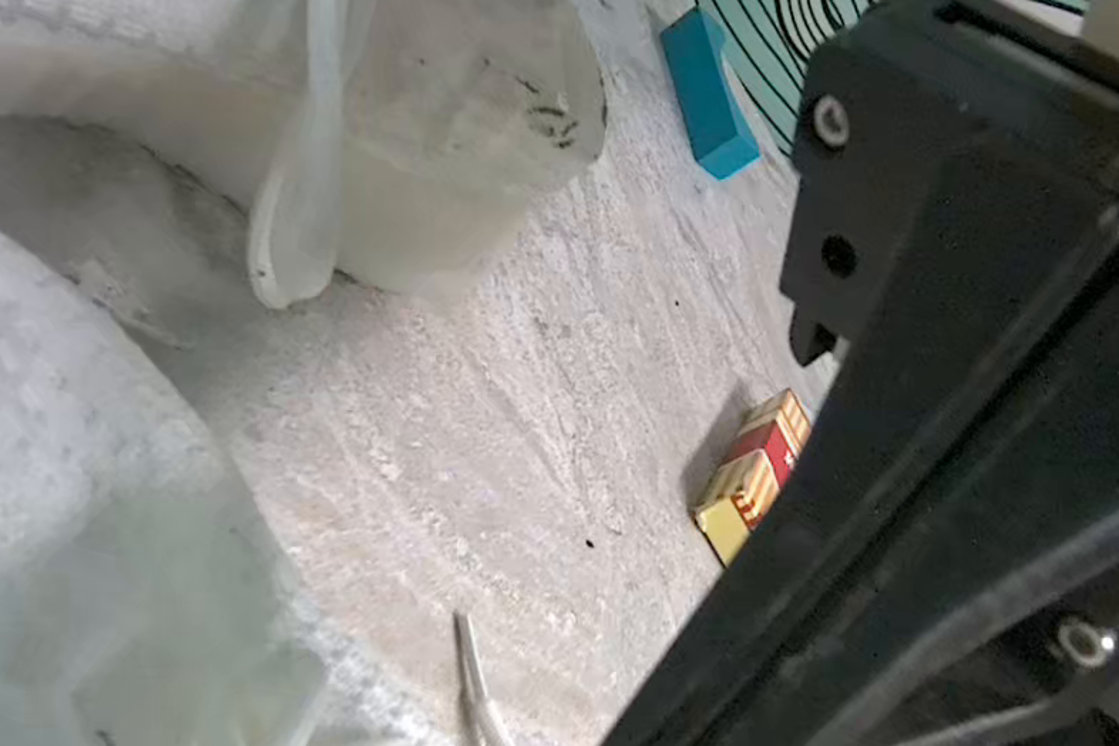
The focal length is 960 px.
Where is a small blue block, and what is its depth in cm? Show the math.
Location: (695, 43)
Opposite edges: (686, 15), (733, 175)
Size in the image = sqrt((733 - 686)**2 + (175 - 15)**2) = 167 px
Real size ~ 8.2 cm
Distance = focal length * real size / size in the image = 960 * 8.2 / 167 = 47.1 cm
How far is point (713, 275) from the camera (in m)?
0.443
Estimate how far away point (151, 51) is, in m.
0.161
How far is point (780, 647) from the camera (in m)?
0.092
